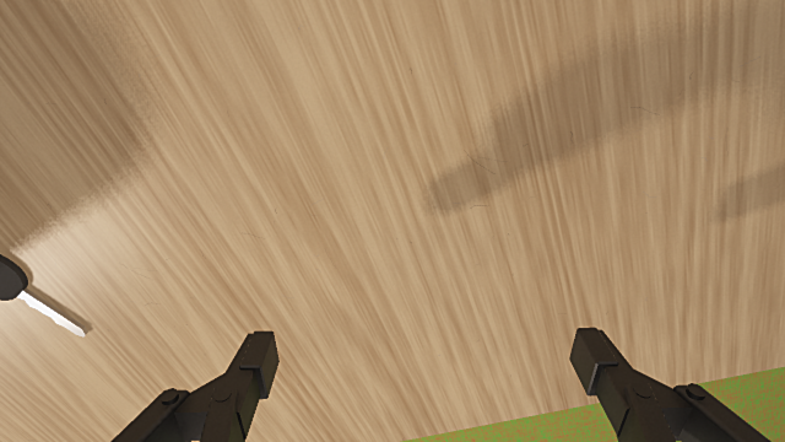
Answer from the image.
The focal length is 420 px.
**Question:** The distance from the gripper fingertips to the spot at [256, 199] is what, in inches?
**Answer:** Looks like 3.4 inches.

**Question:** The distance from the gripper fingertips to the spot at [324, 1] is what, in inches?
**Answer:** Looks like 4.7 inches.

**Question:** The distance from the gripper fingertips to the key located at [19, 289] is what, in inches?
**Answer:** Looks like 7.4 inches.

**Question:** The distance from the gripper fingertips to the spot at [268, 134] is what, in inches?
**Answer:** Looks like 3.8 inches.

